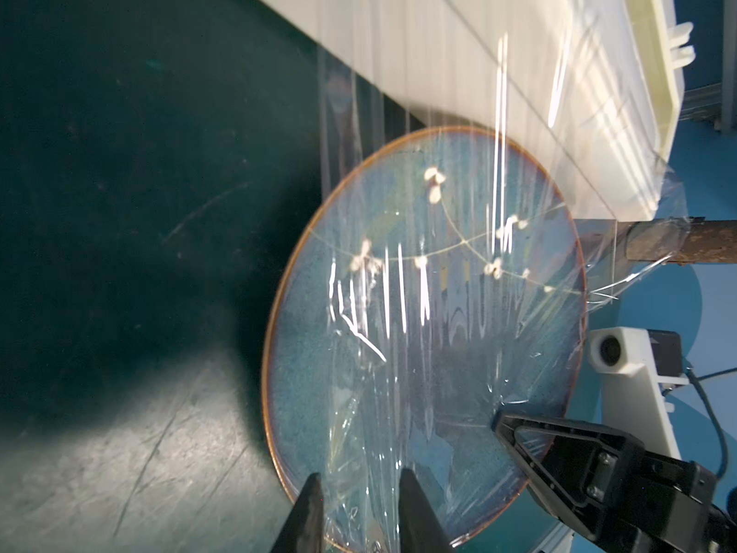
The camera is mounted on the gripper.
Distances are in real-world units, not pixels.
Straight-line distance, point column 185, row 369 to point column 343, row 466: 8.7 centimetres.
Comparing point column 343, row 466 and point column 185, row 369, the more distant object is point column 343, row 466.
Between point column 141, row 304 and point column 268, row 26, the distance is 10.2 centimetres.
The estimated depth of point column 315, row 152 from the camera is 13.1 centimetres.
